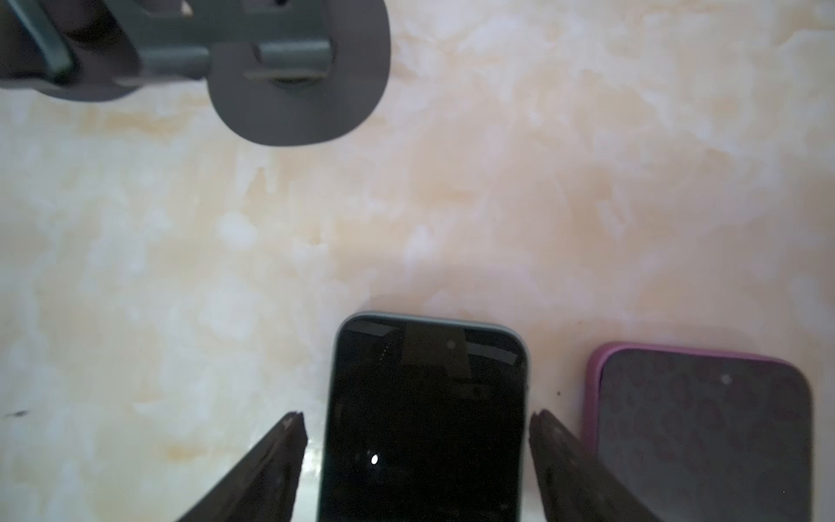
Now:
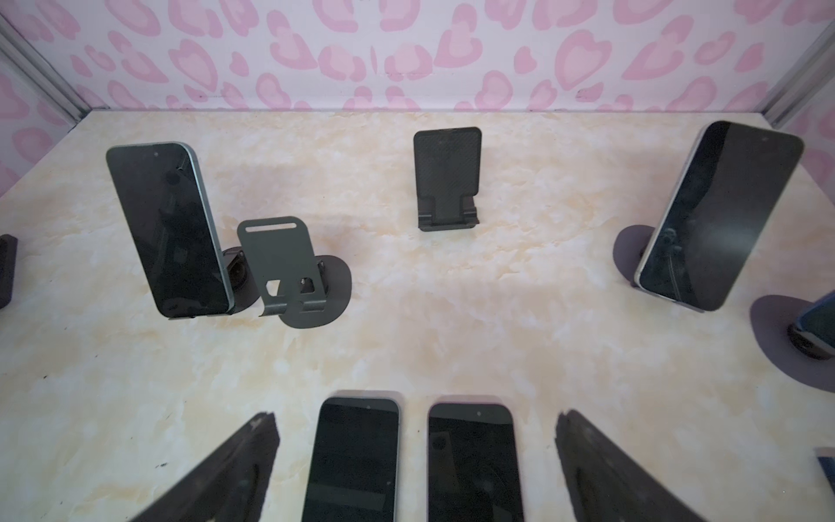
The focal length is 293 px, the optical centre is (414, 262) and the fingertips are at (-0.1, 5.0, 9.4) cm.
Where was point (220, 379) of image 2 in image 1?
[104, 252]
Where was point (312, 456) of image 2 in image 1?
[326, 426]
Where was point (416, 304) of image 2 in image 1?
[557, 101]
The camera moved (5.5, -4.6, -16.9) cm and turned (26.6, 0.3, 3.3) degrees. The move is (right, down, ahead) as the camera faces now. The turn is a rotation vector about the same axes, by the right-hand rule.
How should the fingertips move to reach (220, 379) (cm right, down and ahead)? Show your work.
In image 1: (104, 252)
Lens distortion: small
Without the rotation = (104, 252) rotated by (-26.6, -0.3, -3.3) degrees = (68, 418)
Shift in x = 68 - 220 = -152 px
Pixels from centre = 68 - 414 = -346 px
Depth = (focal length * move right - pixels from centre * move ahead) / shift = (293 * 5.5 - (-346) * (-16.9)) / (-152) = (1611.5 - 5847.4) / (-152) = -4235.9 / (-152) = 27.9 cm
Right of the camera ~ -18.6 cm
Down from the camera ~ 10.5 cm
Offset = (right, down, depth) - fingertips = (-18.6, 10.5, 27.9) - (-0.1, 5.0, 9.4) = (-18.5, 5.5, 18.5) cm
Between the fingers? no
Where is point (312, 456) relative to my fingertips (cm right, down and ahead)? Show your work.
In image 1: (326, 426)
Lens distortion: small
Without the rotation = (326, 426) rotated by (-26.6, -0.3, -3.3) degrees = (295, 704)
Shift in y = 704 - 456 = 248 px
Pixels from centre = 704 - 262 = 442 px
Depth = (focal length * move down - pixels from centre * move ahead) / shift = (293 * (-4.6) - 442 * (-16.9)) / 248 = (-1347.8 - (-7469.8)) / 248 = 6122 / 248 = 24.7 cm
Right of the camera ~ -8.7 cm
Down from the camera ~ 15.4 cm
Offset = (right, down, depth) - fingertips = (-8.7, 15.4, 24.7) - (-0.1, 5.0, 9.4) = (-8.6, 10.4, 15.3) cm
Between the fingers? no
